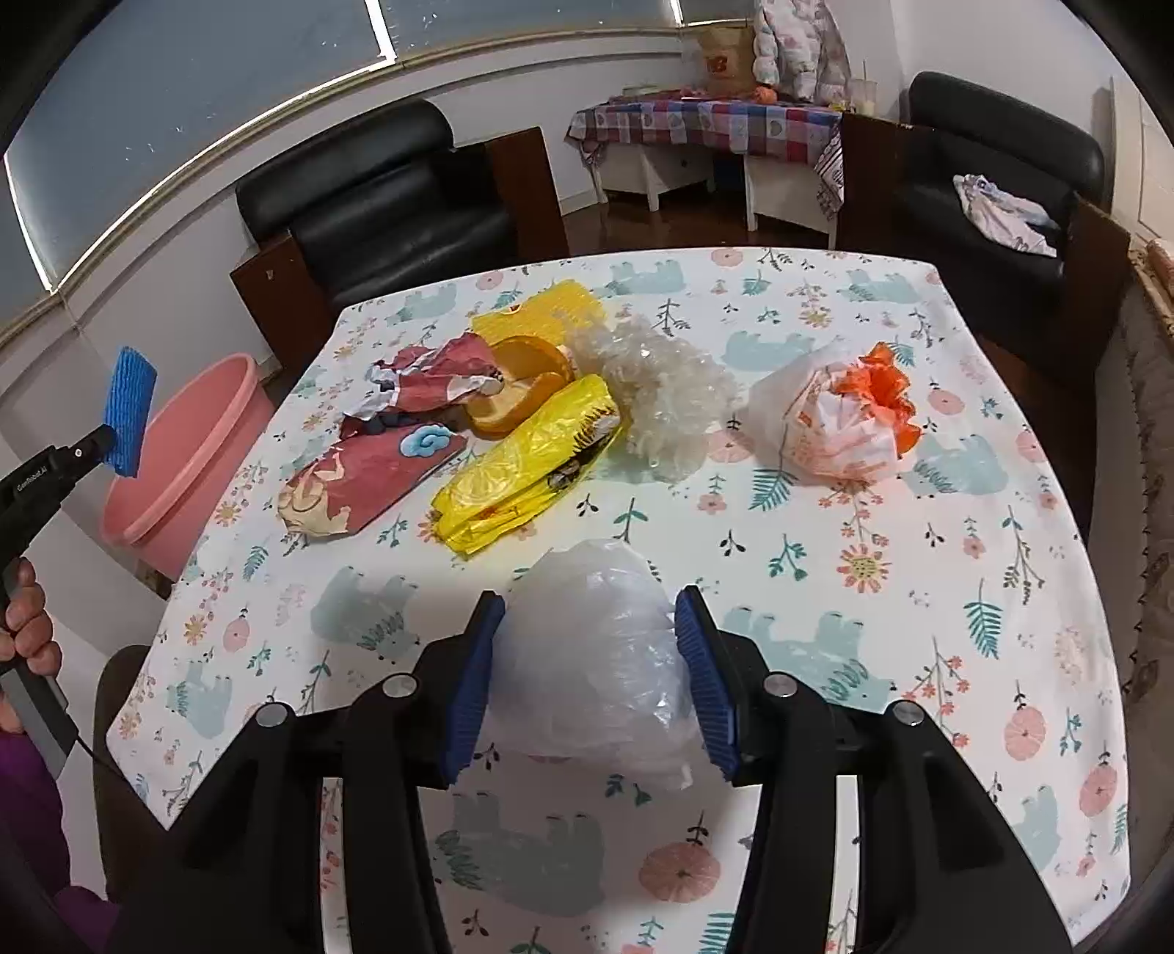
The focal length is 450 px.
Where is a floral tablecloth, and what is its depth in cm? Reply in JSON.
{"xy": [954, 588], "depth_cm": 12.6}
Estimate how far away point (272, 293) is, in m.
0.816
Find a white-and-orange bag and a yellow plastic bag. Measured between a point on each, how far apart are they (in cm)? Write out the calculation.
White-and-orange bag: pixel (844, 426), depth ≈ 14.6 cm
Yellow plastic bag: pixel (525, 463), depth ≈ 18.1 cm
Offset in the image plane ≈ 12.0 cm
Depth offset = 18.1 − 14.6 = 3.5 cm
Straight-line distance = √(offset in the image plane² + depth offset²) = √(12.0² + 3.5²) = 12.5 cm
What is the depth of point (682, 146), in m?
1.627
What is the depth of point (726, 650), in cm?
8.7
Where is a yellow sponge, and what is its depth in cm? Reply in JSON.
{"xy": [544, 312], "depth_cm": 27.3}
